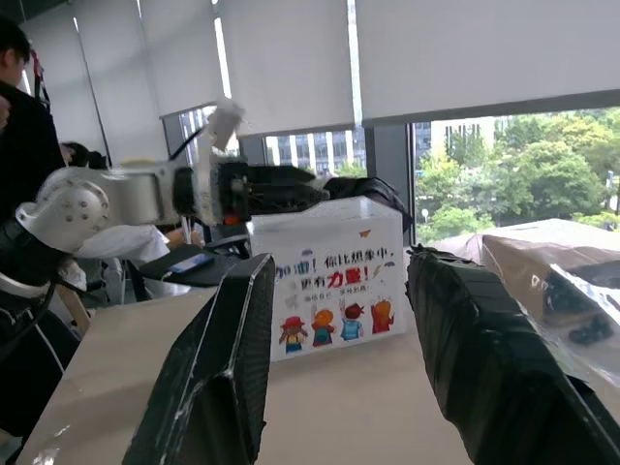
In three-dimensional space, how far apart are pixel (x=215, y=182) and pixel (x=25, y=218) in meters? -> 0.158 m or so.
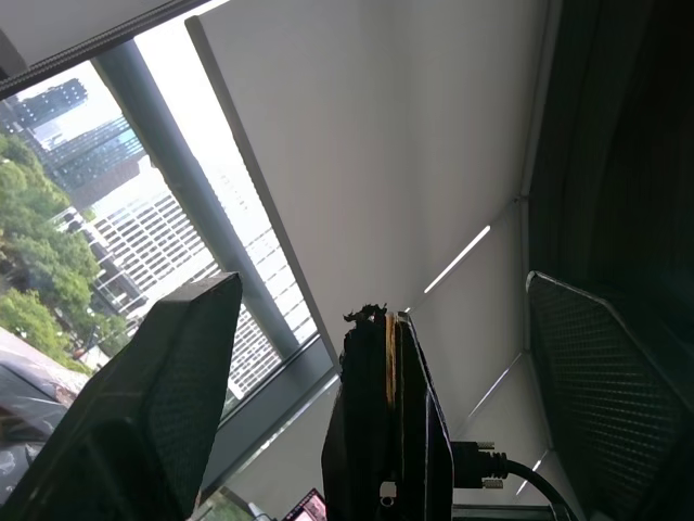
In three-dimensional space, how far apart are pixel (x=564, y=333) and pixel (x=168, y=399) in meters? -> 0.074 m or so.
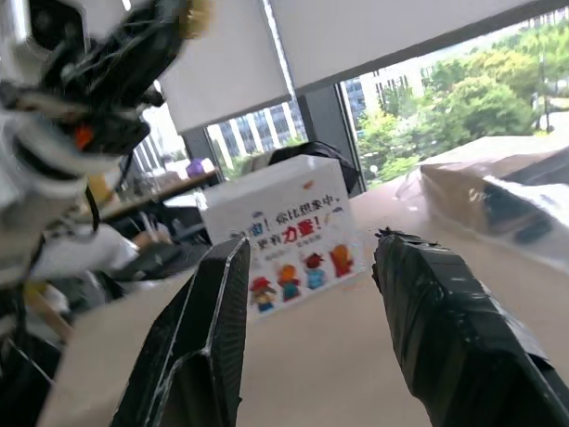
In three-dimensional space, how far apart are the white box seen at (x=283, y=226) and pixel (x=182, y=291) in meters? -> 0.289 m or so.
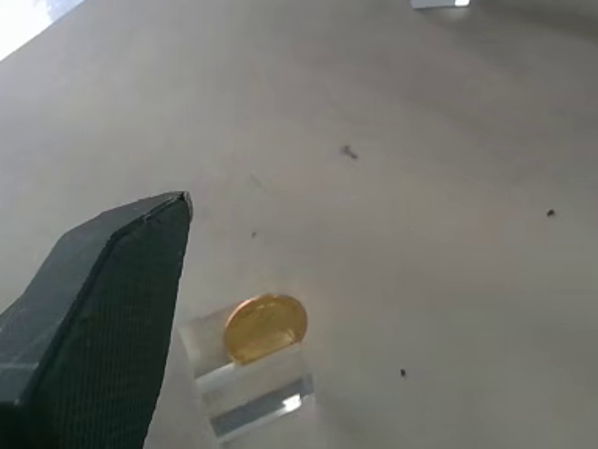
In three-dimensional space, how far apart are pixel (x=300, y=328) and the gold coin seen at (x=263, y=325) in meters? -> 0.012 m or so.
